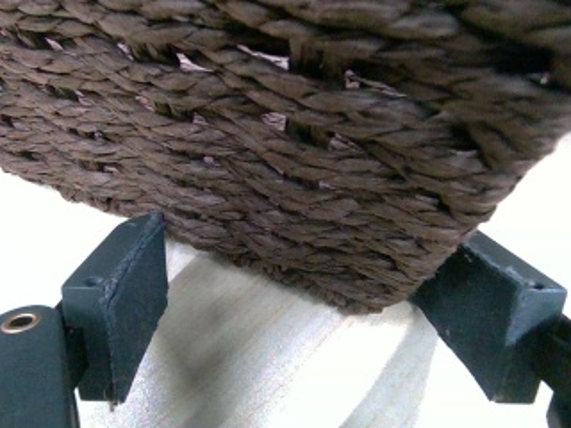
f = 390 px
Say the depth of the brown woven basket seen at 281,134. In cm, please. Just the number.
6.9
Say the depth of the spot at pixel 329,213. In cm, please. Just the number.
7.8
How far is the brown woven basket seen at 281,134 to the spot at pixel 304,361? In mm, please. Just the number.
80
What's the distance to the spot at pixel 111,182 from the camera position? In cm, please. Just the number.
10.1
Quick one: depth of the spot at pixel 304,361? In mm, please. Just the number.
122
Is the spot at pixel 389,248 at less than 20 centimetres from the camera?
Yep
